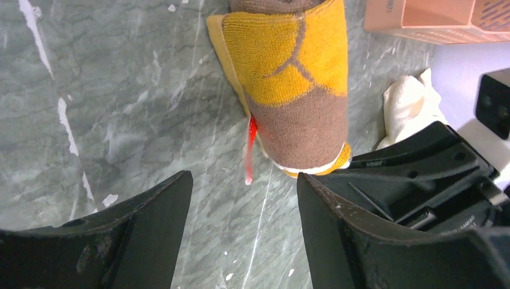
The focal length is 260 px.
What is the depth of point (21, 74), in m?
0.118
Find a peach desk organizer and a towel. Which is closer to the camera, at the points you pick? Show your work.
Peach desk organizer: at (436, 21), depth: about 28.8 cm
Towel: at (278, 40), depth: about 14.3 cm
Compare the depths: 14.3 < 28.8
Closer: towel
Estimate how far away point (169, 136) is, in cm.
17.3
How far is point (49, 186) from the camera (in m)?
0.135
